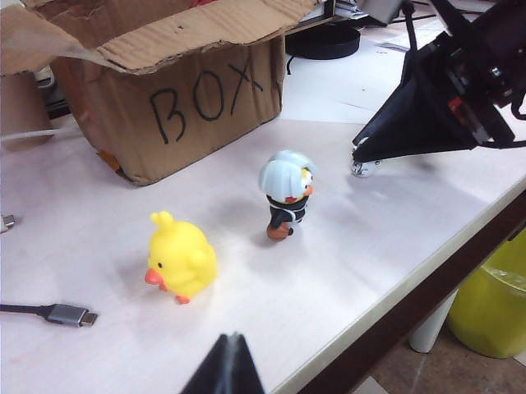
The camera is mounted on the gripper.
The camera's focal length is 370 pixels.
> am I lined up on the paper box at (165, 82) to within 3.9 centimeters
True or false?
False
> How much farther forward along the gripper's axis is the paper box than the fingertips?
Around 24.5 centimeters to go.
